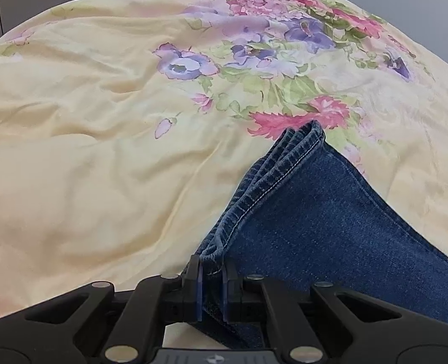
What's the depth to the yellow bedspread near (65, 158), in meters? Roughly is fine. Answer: Approximately 0.22 meters
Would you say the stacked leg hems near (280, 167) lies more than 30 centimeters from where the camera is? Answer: No
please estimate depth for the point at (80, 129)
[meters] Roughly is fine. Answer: Approximately 0.25 meters
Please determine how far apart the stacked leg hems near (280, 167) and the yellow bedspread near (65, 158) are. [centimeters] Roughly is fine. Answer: Approximately 16 centimeters
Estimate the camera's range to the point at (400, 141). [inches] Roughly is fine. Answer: Approximately 13 inches
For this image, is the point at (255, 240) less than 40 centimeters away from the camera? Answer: Yes
